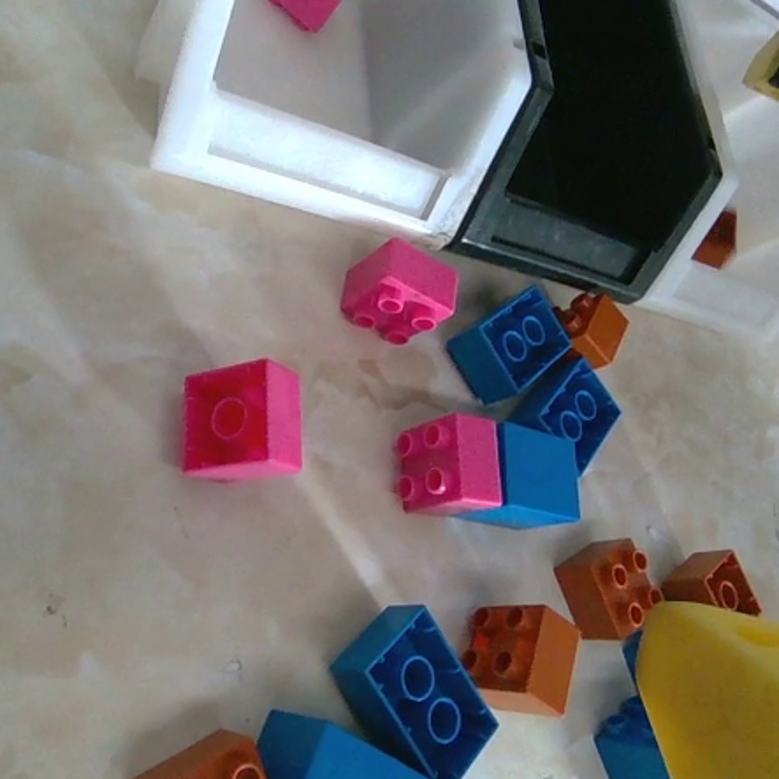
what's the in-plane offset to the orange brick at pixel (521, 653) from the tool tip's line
right 3.1 inches / down 4.5 inches
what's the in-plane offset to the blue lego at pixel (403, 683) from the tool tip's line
right 1.3 inches / down 4.1 inches
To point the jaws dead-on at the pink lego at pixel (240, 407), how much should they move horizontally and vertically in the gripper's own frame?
left 0.6 inches / down 1.0 inches
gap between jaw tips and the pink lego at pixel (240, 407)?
about 4.6 inches
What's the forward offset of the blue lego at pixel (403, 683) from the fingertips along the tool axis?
about 3.2 inches
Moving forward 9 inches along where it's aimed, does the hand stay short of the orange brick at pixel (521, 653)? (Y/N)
N
